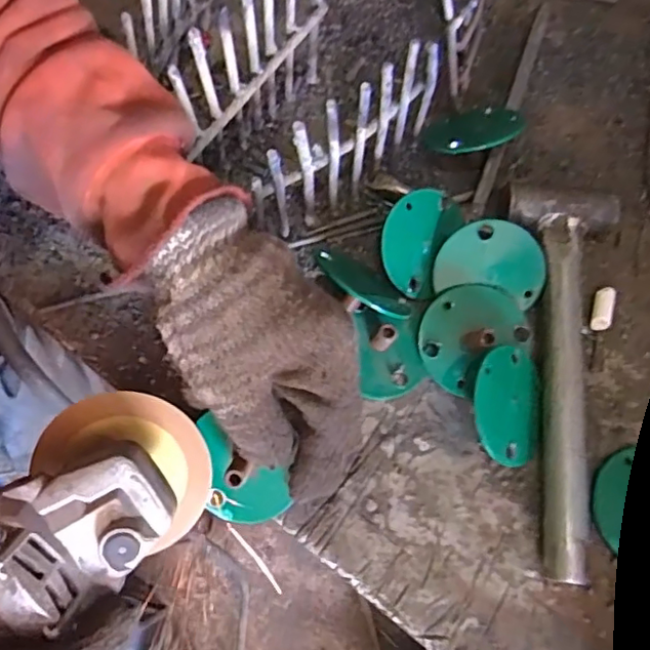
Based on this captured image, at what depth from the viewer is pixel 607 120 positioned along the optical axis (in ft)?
1.45

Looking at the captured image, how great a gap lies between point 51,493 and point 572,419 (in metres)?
0.27

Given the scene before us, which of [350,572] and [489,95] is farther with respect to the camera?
[489,95]

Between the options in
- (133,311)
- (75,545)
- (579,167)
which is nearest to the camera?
(75,545)

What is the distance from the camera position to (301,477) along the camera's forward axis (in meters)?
0.32

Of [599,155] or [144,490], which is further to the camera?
[599,155]

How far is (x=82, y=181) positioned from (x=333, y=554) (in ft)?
0.77

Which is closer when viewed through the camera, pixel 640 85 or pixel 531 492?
pixel 531 492

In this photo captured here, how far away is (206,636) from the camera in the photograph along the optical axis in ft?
3.50

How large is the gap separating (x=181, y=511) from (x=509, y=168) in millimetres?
315

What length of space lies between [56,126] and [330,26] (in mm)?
269

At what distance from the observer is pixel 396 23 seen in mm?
468

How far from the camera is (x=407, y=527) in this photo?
34.1 cm

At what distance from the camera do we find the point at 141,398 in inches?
13.00

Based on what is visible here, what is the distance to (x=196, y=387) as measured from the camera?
0.29m

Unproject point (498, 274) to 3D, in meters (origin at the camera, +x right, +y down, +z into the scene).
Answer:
(0.109, -0.032, 0.377)

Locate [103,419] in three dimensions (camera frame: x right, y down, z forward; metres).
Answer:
(-0.121, 0.052, 0.328)

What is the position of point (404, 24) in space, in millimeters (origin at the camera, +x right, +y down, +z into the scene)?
(62, -235, 469)

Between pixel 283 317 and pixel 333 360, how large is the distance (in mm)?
32

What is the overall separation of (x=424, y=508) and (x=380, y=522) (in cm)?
2.7

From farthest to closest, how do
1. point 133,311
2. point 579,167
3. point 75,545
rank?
point 579,167 → point 133,311 → point 75,545

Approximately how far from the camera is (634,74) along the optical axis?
0.45 metres

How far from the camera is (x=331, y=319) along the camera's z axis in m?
0.29
